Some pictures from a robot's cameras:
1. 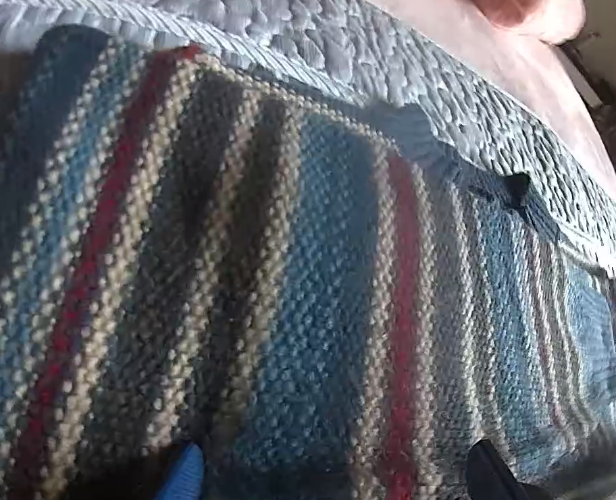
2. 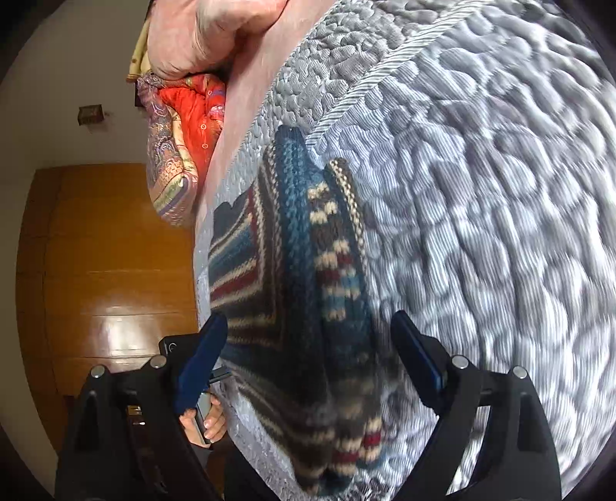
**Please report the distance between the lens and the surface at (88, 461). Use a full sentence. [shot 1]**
The estimated depth of the surface at (88, 461) from the camera is 76 millimetres.

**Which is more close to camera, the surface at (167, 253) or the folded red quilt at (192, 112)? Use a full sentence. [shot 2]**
The surface at (167, 253) and the folded red quilt at (192, 112) differ in depth, and the closer of them is the folded red quilt at (192, 112).

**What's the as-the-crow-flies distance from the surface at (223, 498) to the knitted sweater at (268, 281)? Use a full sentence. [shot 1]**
The distance from the surface at (223, 498) to the knitted sweater at (268, 281) is 62 millimetres.

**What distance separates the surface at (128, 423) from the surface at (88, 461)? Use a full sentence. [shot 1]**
The vector from the surface at (128, 423) to the surface at (88, 461) has a length of 14 millimetres.

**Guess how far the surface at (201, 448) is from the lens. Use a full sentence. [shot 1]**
The z-distance from the camera to the surface at (201, 448) is 94 millimetres.

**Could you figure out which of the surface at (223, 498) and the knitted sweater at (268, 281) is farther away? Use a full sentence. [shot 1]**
Comparing the knitted sweater at (268, 281) and the surface at (223, 498), the more distant object is the knitted sweater at (268, 281).

